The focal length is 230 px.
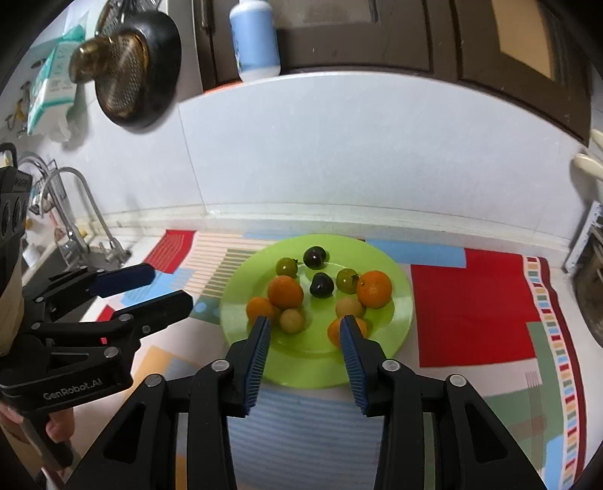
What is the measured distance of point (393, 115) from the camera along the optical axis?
0.221 m

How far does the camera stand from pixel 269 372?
189 mm

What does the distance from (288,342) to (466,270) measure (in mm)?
258

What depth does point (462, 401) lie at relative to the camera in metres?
0.053

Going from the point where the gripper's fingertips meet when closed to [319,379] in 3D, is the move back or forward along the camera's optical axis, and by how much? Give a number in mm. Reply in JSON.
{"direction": "forward", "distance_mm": 53}

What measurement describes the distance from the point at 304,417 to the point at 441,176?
0.318 metres

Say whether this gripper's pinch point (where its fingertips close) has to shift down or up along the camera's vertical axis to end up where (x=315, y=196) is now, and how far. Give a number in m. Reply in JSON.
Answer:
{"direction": "up", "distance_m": 0.126}

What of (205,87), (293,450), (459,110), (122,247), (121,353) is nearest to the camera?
(121,353)

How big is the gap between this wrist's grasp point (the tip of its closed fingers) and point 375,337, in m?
0.114

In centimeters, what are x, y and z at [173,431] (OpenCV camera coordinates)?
(-4.4, 5.8, 5.2)

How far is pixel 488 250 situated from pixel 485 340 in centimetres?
15.8

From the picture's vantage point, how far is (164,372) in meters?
0.204

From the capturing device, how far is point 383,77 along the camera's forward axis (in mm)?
193

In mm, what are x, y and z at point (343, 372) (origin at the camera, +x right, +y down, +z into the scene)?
(34, 100, 186)

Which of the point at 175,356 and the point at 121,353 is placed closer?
the point at 121,353

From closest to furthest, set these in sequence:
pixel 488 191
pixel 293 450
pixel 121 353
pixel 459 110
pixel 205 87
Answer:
pixel 121 353
pixel 293 450
pixel 459 110
pixel 488 191
pixel 205 87

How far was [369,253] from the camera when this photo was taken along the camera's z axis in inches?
11.73

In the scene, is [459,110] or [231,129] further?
[231,129]

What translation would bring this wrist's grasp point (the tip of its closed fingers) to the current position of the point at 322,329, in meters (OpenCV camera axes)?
(0.017, 0.037, 0.106)

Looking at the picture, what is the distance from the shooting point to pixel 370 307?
0.235 m

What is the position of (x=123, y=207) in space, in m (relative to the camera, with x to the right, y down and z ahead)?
(-0.441, -0.126, 0.427)

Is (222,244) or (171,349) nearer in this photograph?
(171,349)

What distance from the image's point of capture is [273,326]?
24.0 cm

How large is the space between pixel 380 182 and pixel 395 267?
4.45 inches

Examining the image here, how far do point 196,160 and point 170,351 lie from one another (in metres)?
0.281

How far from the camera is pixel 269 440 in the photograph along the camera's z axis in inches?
6.04

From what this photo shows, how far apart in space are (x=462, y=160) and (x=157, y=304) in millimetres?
346
